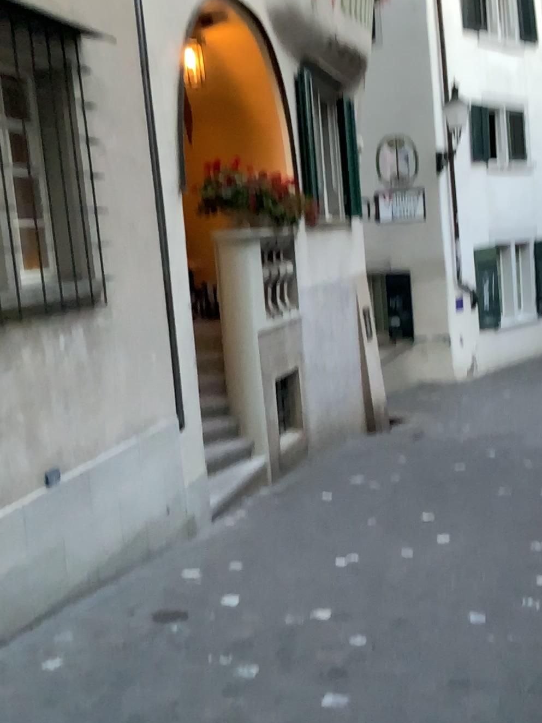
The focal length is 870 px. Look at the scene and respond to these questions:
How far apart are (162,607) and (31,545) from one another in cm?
74

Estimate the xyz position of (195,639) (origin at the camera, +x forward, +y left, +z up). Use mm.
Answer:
(4049, 343, -1267)

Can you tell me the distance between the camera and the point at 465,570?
16.1ft

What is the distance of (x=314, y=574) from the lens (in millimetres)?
4946

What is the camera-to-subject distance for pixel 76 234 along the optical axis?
482 centimetres

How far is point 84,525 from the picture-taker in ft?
15.6

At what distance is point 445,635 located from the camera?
4016 millimetres

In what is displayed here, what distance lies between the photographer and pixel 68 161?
4754 millimetres

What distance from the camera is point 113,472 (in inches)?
199

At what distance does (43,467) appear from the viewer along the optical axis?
439cm

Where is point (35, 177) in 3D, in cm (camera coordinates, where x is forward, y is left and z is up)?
(444, 119, 93)

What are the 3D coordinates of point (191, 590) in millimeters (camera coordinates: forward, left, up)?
(4751, 425, -1226)

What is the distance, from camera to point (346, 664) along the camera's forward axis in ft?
12.2
